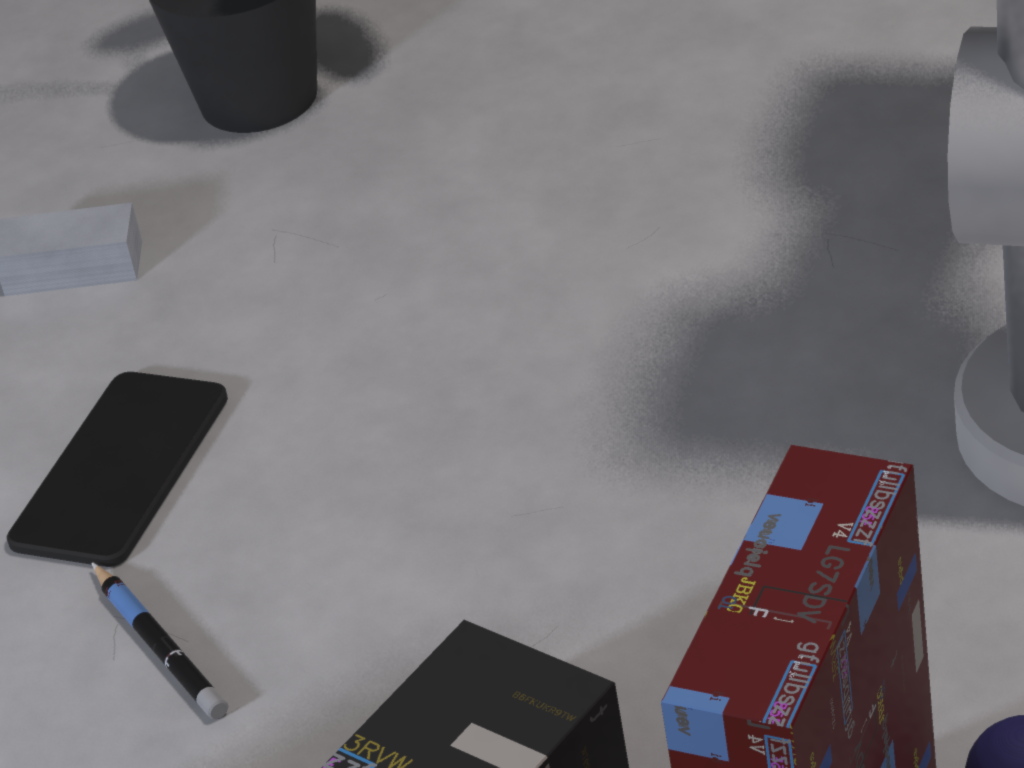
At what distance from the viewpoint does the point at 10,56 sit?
2.049m

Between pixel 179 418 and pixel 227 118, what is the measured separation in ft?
0.945

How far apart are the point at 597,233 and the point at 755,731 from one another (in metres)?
0.653

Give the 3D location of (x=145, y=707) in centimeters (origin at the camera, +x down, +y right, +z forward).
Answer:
(16.3, -18.5, 155.0)

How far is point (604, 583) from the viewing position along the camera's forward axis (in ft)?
5.163

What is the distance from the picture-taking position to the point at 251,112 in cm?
192.5

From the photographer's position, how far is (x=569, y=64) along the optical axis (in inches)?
76.68

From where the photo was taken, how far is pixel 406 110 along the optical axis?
193.3cm

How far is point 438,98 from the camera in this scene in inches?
76.32

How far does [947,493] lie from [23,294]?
585 mm

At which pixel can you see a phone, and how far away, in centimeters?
(117, 469), 168.6 centimeters

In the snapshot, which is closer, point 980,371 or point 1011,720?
point 1011,720

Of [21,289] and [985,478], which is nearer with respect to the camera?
[985,478]

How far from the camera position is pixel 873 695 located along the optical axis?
1286mm

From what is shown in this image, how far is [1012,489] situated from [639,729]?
23.7cm

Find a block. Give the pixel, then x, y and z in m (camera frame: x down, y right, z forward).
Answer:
[69,249], at (-0.080, -0.262, 1.818)

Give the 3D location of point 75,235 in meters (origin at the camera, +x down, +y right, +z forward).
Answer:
(-0.088, -0.259, 1.827)

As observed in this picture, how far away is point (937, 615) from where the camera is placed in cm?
152.2

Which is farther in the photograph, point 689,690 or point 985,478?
point 985,478
